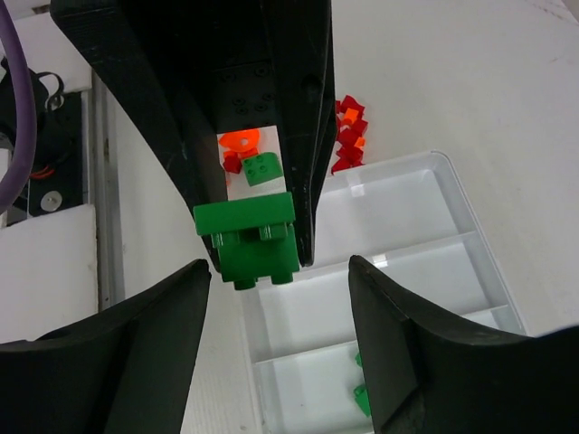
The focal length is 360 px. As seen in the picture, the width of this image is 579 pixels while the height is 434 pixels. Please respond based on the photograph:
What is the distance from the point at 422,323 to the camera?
0.256 feet

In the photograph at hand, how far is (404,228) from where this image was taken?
1.383ft

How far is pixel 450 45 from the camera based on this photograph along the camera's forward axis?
522 mm

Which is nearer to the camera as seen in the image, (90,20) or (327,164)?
(90,20)

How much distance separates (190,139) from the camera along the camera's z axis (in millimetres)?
142

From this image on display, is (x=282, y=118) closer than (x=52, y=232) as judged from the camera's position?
Yes

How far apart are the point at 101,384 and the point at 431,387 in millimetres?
59

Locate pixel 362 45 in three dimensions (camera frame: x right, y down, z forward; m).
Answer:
(0.107, -0.262, 0.536)

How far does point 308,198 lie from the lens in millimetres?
151

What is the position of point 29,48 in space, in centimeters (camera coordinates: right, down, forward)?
(-43.7, -28.6, 59.0)

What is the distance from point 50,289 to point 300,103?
1.469 ft

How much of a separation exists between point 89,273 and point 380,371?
1.449 feet

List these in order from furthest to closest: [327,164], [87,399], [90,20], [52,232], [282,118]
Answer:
1. [52,232]
2. [327,164]
3. [282,118]
4. [90,20]
5. [87,399]

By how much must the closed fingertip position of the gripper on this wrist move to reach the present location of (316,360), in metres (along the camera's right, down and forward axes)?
(0.032, 0.131, 0.230)

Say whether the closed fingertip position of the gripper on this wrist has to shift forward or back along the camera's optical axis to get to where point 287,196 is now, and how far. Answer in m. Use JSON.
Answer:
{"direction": "back", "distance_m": 0.032}

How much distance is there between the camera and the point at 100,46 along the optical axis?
11.3 cm

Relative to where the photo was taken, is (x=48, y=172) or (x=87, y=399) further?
(x=48, y=172)

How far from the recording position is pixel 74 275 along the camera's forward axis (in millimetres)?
441

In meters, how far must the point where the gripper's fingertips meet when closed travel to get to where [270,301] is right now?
0.27

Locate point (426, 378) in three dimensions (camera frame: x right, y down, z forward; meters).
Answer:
(0.024, 0.028, 0.064)

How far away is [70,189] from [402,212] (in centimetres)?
44.0

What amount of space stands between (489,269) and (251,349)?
0.26 m

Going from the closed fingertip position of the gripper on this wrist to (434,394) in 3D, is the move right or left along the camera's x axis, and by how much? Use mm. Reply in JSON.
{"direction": "right", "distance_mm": 30}

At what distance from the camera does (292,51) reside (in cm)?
11.9

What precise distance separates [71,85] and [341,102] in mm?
420

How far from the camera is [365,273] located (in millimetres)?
119

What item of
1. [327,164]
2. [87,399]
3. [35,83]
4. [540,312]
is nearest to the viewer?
[87,399]
